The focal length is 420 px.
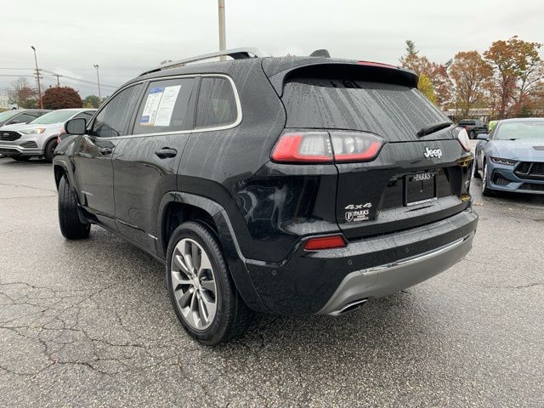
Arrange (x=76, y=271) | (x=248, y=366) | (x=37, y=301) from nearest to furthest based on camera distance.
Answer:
(x=248, y=366) < (x=37, y=301) < (x=76, y=271)

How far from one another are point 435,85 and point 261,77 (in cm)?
5485

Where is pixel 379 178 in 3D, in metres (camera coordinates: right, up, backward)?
(0.55, 0.13, -2.14)

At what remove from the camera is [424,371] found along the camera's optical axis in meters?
2.39

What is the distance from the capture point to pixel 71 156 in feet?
14.4

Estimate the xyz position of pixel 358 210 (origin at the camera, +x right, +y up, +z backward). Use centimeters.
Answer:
(44, -3, -210)

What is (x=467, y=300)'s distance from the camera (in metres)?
3.30

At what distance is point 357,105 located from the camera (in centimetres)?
228

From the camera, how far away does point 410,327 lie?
2.87m

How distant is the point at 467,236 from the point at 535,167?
4.81 m

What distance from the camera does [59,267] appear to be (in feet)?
13.1

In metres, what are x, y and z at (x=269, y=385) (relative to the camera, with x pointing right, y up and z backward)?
(-0.01, -0.98, -2.25)

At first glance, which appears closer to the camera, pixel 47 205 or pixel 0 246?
pixel 0 246

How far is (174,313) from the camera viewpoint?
9.91 feet

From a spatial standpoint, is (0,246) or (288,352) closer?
(288,352)

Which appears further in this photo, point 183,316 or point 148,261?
point 148,261

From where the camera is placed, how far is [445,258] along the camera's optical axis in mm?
2473

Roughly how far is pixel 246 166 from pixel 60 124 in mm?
12704

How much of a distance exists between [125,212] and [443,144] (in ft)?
8.07

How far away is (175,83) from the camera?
300 centimetres

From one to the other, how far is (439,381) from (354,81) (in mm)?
1765

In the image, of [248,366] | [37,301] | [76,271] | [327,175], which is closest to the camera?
[327,175]

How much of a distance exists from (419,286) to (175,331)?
6.77ft
